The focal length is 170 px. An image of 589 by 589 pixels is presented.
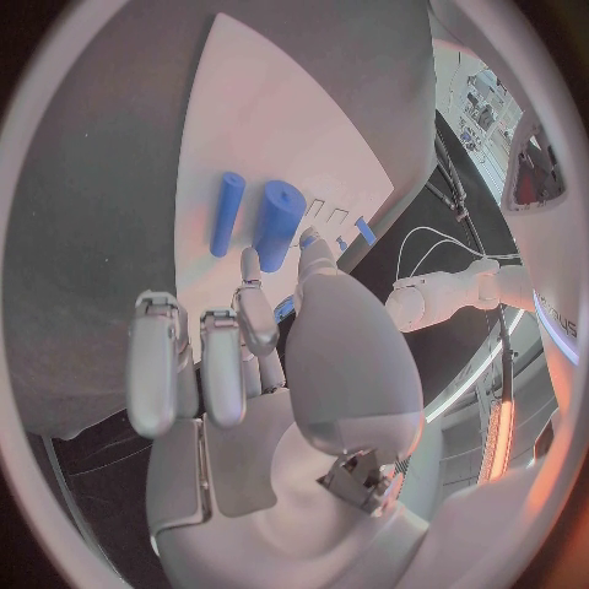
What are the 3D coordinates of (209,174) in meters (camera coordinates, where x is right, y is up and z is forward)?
(-0.047, 0.056, 0.082)

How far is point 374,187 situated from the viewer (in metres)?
0.231

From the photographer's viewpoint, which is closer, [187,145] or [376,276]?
[187,145]

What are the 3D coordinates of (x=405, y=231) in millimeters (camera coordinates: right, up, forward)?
(534, 229, 624)

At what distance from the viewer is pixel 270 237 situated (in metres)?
0.120

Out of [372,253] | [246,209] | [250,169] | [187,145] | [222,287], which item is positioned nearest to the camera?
[187,145]

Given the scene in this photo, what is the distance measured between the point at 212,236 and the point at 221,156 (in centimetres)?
4.5

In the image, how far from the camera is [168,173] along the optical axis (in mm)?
67

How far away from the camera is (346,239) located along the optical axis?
33.6cm

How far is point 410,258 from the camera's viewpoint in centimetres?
63.5

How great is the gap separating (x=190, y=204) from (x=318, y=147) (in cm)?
10.3

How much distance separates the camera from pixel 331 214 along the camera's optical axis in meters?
0.181

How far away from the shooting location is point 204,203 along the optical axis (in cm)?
9.4

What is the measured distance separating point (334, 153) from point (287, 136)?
0.059m

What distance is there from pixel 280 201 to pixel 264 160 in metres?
0.026

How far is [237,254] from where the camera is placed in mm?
156

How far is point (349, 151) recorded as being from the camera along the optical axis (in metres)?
0.136

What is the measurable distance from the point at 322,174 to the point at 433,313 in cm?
40.1

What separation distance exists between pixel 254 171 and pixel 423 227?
31.32 inches

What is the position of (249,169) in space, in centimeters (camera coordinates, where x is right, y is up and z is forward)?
(-2.6, 6.6, 9.7)

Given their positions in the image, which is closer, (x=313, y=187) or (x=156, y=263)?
(x=156, y=263)

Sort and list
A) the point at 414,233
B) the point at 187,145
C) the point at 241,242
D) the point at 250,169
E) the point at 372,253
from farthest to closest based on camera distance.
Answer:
1. the point at 372,253
2. the point at 414,233
3. the point at 241,242
4. the point at 250,169
5. the point at 187,145
